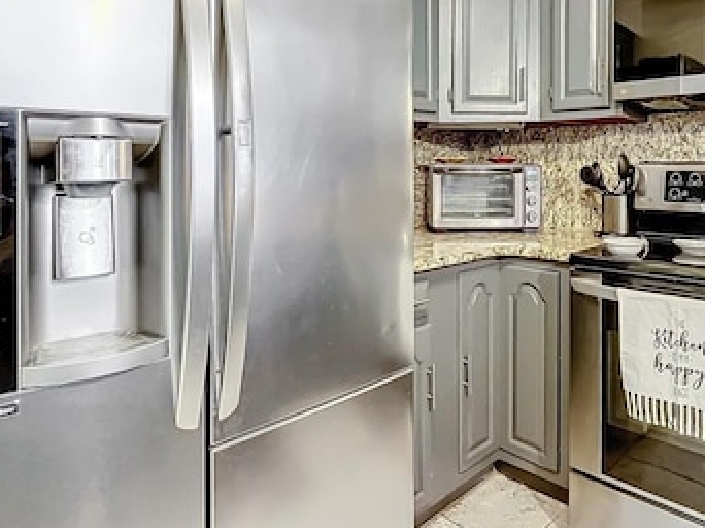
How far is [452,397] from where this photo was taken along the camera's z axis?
84.2 inches

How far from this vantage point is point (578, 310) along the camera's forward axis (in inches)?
75.8

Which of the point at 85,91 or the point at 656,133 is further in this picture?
the point at 656,133

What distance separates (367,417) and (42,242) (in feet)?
2.52

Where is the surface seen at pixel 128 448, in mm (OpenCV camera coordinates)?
(-345, 280, 1007)

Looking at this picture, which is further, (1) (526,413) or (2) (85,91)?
(1) (526,413)

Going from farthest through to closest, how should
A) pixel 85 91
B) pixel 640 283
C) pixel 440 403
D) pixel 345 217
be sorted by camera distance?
pixel 440 403
pixel 640 283
pixel 345 217
pixel 85 91

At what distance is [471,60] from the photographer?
2.36m

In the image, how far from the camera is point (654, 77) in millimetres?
1950

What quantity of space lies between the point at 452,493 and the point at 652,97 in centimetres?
164

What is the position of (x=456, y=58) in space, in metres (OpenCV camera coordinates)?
(0.45, -0.88, 2.35)

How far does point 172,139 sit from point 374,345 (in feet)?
2.10

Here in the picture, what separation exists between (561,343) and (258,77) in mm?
1514

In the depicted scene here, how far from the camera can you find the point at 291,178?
1.13 meters

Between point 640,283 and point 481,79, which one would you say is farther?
point 481,79

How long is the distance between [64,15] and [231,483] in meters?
0.83

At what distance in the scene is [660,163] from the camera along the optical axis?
219 cm

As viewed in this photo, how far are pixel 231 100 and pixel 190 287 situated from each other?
1.02 ft

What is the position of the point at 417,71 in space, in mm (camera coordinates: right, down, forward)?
(270, -793, 2275)

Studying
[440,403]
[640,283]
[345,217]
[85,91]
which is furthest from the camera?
[440,403]

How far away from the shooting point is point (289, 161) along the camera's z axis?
3.67 ft

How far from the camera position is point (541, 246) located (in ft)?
7.03

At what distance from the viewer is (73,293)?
0.95 metres
